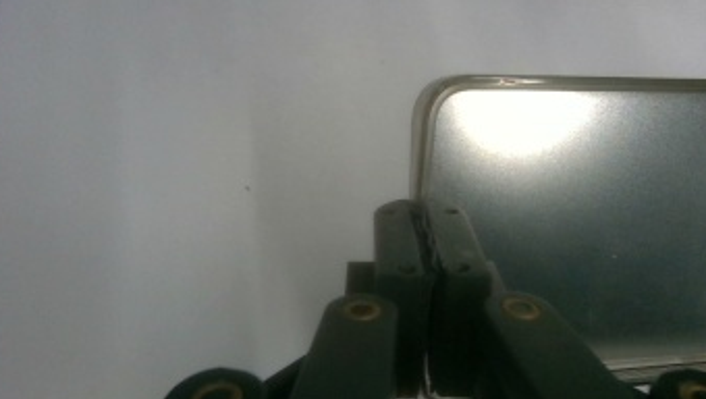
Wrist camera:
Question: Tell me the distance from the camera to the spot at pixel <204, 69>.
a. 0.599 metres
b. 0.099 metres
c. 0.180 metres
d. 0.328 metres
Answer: c

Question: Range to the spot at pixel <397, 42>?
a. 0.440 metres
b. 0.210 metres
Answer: b

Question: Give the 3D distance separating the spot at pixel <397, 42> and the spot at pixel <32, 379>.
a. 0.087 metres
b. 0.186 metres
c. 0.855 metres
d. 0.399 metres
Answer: b

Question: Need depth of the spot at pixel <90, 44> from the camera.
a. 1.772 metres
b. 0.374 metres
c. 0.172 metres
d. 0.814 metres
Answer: c

